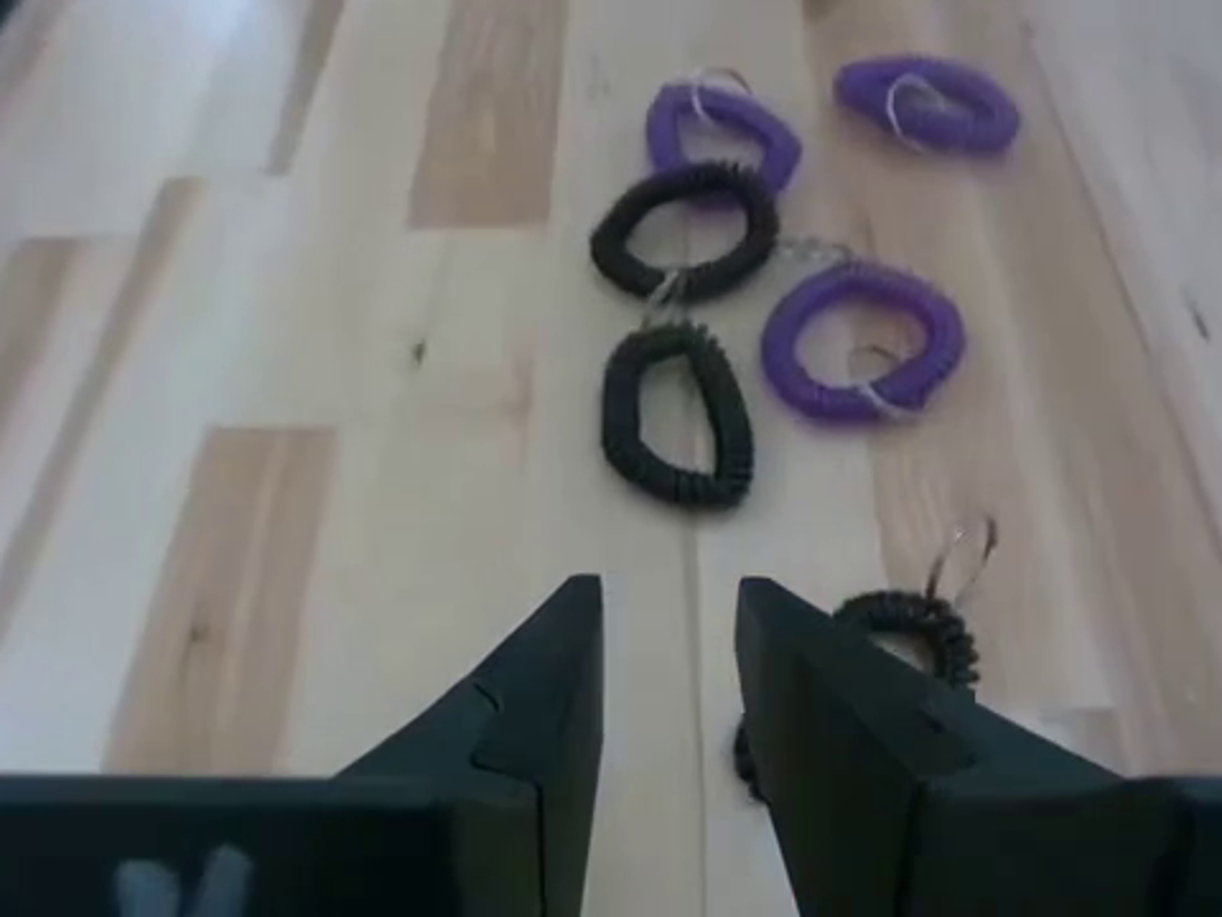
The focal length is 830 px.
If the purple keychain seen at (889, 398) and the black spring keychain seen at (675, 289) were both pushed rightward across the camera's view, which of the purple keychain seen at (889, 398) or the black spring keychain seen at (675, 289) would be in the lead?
the purple keychain
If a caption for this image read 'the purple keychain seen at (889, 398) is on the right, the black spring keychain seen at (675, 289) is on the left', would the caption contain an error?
no
